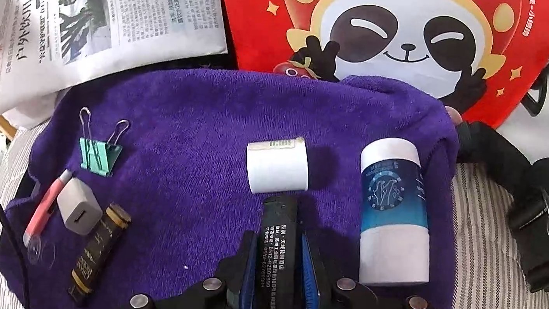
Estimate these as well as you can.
[request] To reach the black printed box near (275, 263), which way would the blue-and-white bottle need to slide across the image, right or left?
[reply] Left.
[request] Going from the white roll near (277, 168) to the black printed box near (275, 263), what are the camera-frame left/right, up/down and forward/back distances? I need it in centimetres.
[reply] Left by 0.1 cm; down by 4.5 cm; back by 1.4 cm.
[request] Estimate the width of the white roll: is it above 5 cm?
[reply] No.
[request] In this photo, which way must the blue-and-white bottle travel vertically to reach the black printed box near (275, 263): up or down?
[reply] Down.
